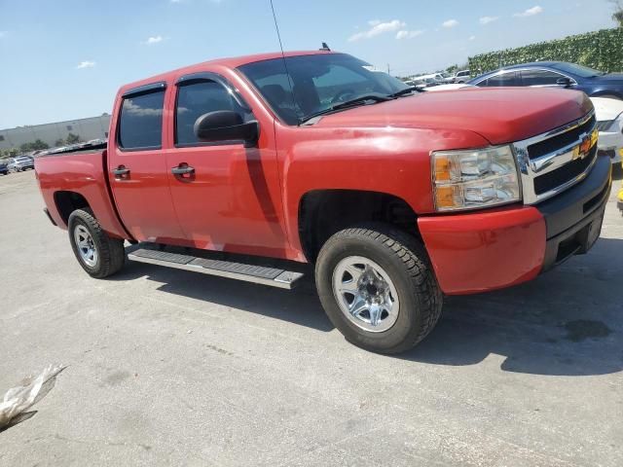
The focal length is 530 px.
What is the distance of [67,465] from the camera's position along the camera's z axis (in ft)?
9.12

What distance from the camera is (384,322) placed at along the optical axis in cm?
326

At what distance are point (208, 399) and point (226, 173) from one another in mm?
1572

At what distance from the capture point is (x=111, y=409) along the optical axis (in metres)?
3.24

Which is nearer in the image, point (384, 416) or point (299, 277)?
point (384, 416)

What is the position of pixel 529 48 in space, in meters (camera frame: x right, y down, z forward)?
(9.24, -7.88, 22.38)

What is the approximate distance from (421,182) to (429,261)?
1.73ft

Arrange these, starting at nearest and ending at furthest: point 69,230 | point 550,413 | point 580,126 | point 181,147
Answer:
point 550,413 < point 580,126 < point 181,147 < point 69,230

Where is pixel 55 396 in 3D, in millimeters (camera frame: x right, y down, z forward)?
(-1702, 1086, 3508)

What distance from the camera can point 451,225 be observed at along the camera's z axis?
2748mm

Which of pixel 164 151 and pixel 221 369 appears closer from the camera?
pixel 221 369

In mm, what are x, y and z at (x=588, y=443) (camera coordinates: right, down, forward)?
(1218, 922, 2316)

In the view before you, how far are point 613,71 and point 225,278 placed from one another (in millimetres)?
20222

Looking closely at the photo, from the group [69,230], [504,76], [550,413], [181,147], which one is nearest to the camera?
[550,413]

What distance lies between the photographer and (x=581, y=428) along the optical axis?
2.42m

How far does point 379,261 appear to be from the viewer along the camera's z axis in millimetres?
3094

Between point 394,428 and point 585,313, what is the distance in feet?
5.40

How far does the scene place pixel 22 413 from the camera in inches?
132

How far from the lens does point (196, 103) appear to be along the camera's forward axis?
419 cm

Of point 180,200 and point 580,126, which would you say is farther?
point 180,200

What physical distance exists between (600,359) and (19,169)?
167 ft

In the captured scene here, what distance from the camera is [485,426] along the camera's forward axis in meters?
2.54

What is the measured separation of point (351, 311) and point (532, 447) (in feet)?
4.44
